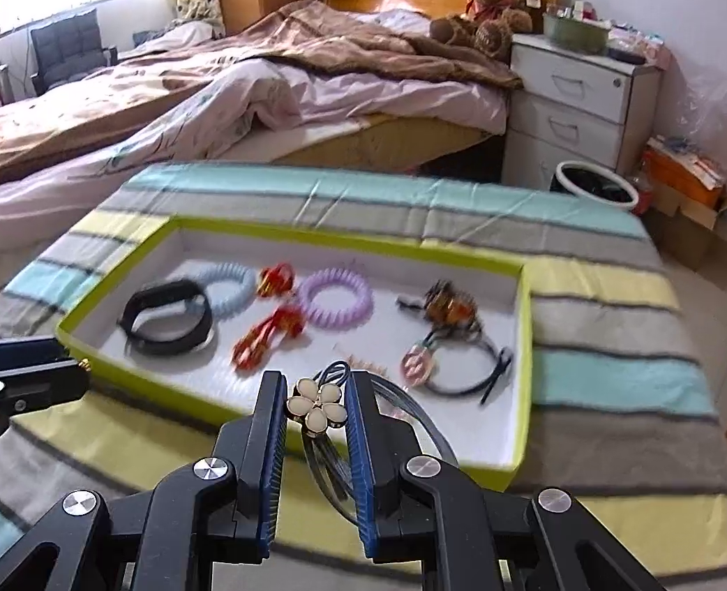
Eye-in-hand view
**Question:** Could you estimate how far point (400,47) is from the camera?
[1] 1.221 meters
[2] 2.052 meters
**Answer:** [1] 1.221 meters

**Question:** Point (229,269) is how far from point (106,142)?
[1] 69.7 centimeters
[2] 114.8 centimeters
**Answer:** [1] 69.7 centimeters

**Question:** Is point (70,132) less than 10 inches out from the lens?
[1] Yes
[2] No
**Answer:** [2] No

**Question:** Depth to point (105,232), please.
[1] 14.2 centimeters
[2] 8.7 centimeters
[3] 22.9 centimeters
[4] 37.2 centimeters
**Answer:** [4] 37.2 centimeters

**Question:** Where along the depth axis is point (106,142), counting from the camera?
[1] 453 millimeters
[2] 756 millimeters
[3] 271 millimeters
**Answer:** [2] 756 millimeters

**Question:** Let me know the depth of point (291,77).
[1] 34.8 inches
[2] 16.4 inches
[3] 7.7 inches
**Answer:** [1] 34.8 inches

